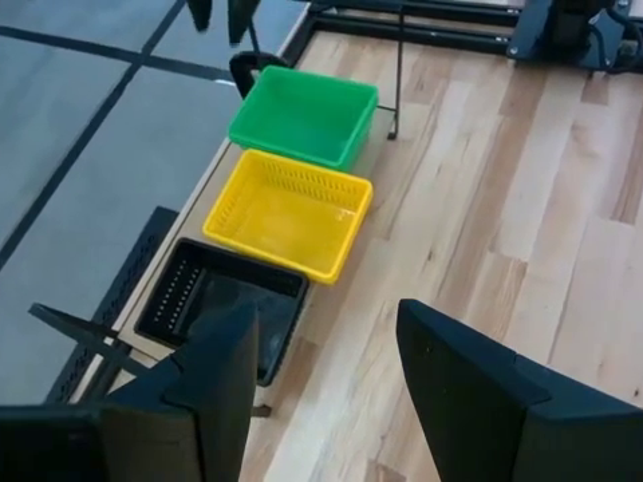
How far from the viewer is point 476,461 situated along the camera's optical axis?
0.073m

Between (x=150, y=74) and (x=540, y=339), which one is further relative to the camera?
(x=150, y=74)

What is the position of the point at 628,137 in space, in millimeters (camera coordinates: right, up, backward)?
(368, 125, -549)

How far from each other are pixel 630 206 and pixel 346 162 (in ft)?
1.066

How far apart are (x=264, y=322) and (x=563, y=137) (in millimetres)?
433

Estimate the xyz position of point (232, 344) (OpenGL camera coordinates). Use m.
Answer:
(-0.016, -0.019, -0.078)

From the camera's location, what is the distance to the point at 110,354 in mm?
350

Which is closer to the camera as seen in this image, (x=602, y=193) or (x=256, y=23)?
(x=602, y=193)

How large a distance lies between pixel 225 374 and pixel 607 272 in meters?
0.527

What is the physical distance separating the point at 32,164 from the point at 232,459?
2371 mm

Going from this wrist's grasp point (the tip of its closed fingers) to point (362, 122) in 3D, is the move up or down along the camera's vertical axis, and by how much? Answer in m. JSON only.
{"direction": "up", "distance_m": 0.152}

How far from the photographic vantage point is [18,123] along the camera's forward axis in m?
2.114

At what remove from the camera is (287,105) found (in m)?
0.567

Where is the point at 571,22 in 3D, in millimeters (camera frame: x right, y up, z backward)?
(311, 274, -566)

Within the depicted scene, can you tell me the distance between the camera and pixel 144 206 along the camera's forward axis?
1.739m

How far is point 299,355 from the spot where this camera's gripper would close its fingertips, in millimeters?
413

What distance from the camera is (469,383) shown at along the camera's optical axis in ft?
0.243

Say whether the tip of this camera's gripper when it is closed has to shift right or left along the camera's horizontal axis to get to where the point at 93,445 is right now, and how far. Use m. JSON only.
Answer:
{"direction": "left", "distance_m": 0.020}

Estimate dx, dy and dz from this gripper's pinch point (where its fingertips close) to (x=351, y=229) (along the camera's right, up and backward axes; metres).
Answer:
(0.028, 0.031, -0.327)

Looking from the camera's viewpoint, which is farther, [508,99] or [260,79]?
[508,99]

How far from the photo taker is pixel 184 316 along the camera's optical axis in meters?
0.481

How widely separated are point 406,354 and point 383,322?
41.2 cm

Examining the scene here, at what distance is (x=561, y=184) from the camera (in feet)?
1.768

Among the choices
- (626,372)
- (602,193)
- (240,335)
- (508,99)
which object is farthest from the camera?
(508,99)

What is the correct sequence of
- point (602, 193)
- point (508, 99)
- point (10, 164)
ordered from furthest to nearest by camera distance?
point (10, 164), point (508, 99), point (602, 193)

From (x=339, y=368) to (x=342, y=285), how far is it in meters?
0.098

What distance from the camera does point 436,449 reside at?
87 mm
